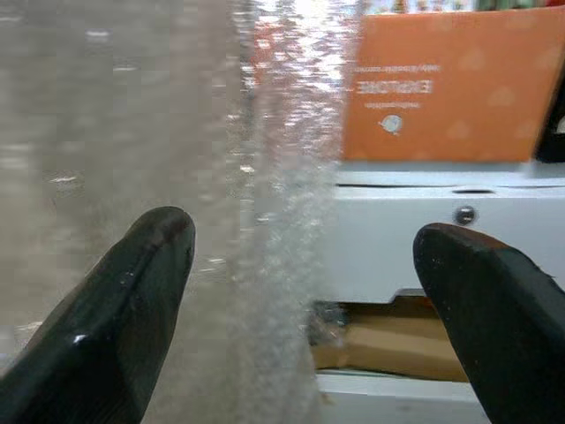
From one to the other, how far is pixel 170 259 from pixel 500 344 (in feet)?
0.225

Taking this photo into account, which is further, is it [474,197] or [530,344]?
[474,197]

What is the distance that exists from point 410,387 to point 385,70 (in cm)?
40.1

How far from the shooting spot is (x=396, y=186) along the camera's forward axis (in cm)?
36.7

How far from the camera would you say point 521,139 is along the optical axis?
0.335 m

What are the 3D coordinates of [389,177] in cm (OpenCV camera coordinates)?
(10.8, -3.5, 36.6)

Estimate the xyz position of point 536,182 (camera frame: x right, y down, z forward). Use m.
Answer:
(0.251, -0.030, 0.354)

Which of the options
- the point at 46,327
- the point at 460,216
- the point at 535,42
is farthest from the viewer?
the point at 460,216

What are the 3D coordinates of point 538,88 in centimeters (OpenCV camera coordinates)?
(22.4, -10.9, 31.3)

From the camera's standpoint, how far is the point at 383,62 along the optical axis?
315mm

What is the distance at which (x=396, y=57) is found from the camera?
313 mm

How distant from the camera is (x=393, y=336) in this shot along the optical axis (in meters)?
0.475

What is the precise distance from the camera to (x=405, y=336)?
475mm

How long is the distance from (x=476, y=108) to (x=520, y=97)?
37 millimetres

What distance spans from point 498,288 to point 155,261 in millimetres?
66

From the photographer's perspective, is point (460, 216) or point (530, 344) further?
point (460, 216)

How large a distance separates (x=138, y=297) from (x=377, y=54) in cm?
31.2

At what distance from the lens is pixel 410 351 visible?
1.524 feet

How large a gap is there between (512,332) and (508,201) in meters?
0.334

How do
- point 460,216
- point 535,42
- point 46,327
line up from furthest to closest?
point 460,216
point 535,42
point 46,327

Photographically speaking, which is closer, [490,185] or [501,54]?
[501,54]

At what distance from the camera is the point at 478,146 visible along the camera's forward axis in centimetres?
34.2

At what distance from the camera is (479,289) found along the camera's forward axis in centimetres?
7.3
